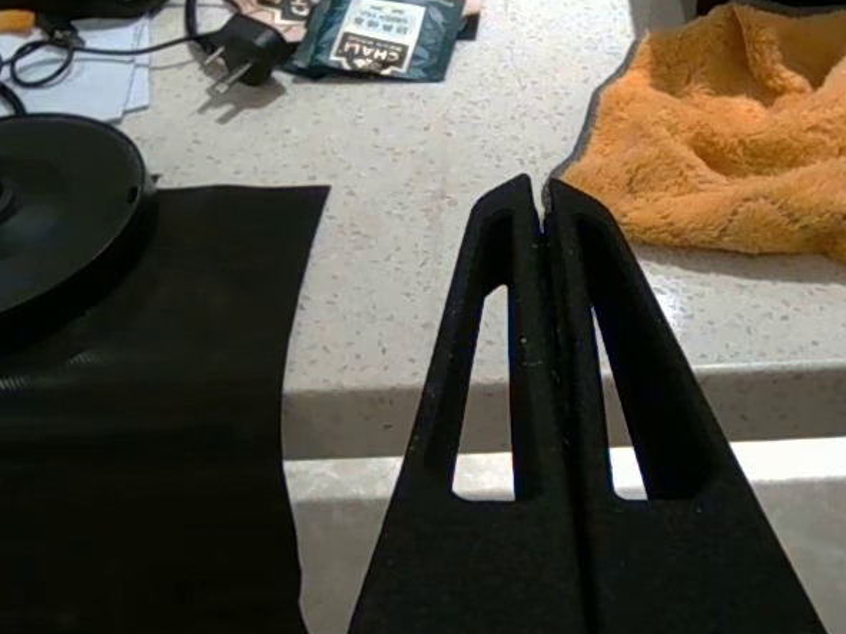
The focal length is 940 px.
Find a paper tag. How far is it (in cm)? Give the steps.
Pixel: (378, 32)
Edge pixels: (338, 31), (416, 43)
Size in pixels = √((416 - 338)² + (43 - 31)²) = 79 px
Actual size ≈ 3.7 cm
Distance from the camera = focal length · actual size / size in pixels = 940 · 3.7 / 79 = 44.0 cm
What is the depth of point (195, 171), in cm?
37.7
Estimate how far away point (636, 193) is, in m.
0.336
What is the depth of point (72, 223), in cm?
32.0
